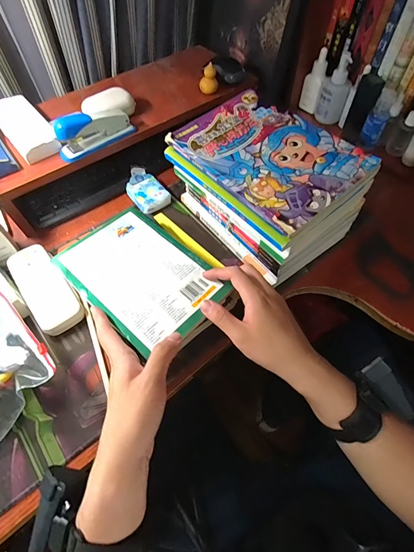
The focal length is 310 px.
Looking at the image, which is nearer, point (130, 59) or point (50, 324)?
point (50, 324)

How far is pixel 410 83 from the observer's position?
0.56 metres

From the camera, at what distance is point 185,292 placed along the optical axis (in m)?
0.41

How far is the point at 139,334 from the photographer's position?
37.1 cm

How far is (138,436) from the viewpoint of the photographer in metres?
0.27

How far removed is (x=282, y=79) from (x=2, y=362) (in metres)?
0.69

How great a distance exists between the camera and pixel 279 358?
34.9 centimetres

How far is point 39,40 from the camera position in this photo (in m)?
0.55

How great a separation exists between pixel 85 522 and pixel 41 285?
0.31 metres

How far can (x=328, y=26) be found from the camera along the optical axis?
59.9 cm

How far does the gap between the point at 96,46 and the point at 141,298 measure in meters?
0.53

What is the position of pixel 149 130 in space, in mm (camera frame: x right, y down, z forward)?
(-101, -258, 552)

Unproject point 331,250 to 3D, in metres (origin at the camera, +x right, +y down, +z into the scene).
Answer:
(0.207, -0.043, 0.521)

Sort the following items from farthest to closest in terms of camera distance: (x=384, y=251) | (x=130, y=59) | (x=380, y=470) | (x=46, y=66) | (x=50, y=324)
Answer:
1. (x=130, y=59)
2. (x=46, y=66)
3. (x=384, y=251)
4. (x=50, y=324)
5. (x=380, y=470)

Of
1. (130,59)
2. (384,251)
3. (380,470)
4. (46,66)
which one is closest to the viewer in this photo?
(380,470)

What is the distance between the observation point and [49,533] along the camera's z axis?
0.28 m

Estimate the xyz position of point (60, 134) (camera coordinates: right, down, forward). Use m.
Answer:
(-0.221, -0.214, 0.471)

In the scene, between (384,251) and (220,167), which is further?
(384,251)

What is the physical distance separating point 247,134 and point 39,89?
1.602 feet

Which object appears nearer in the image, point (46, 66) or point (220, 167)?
point (220, 167)

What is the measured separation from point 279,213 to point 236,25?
507 mm

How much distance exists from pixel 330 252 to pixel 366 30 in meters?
0.41

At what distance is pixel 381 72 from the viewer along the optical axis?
57.7 centimetres
